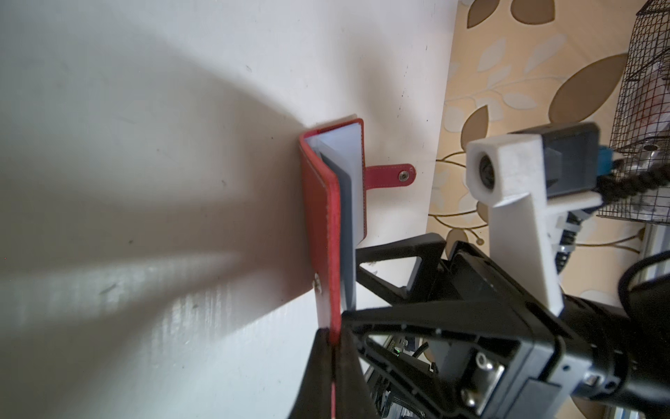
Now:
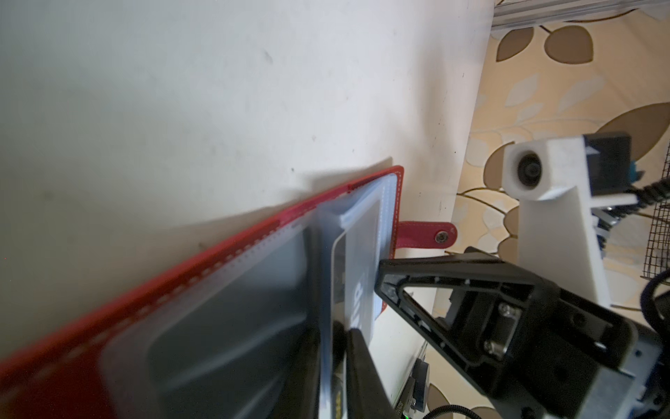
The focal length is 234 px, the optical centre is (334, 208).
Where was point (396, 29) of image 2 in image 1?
[343, 26]
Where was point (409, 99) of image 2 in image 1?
[365, 78]
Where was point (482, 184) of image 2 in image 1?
[460, 149]
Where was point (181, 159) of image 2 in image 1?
[209, 131]
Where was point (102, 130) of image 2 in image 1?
[173, 117]
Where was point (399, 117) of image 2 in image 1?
[356, 94]
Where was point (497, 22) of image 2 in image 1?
out of view
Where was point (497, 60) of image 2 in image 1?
[468, 26]
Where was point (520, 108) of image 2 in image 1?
[491, 72]
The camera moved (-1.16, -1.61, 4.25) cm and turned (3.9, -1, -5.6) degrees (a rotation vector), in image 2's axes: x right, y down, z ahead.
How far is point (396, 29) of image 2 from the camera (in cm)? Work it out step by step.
Same point in image 1: (343, 26)
Lens distortion: small, but non-square pixels can throw off triangulation
Depth by eye ≈ 11.3 cm
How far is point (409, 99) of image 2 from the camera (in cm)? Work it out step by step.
Same point in image 1: (365, 78)
Lens distortion: small, but non-square pixels can throw off triangulation
Depth by eye ≈ 15.1 cm
